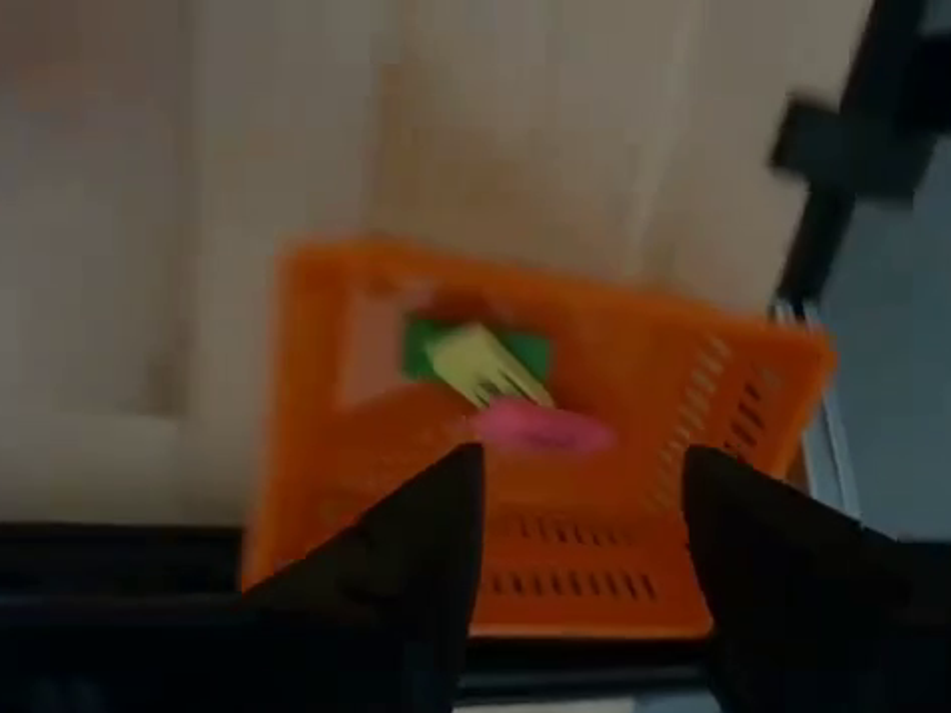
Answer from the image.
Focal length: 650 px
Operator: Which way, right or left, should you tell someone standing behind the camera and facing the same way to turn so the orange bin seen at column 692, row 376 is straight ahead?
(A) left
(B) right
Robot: B
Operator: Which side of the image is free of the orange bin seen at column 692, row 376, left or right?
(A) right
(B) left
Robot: B
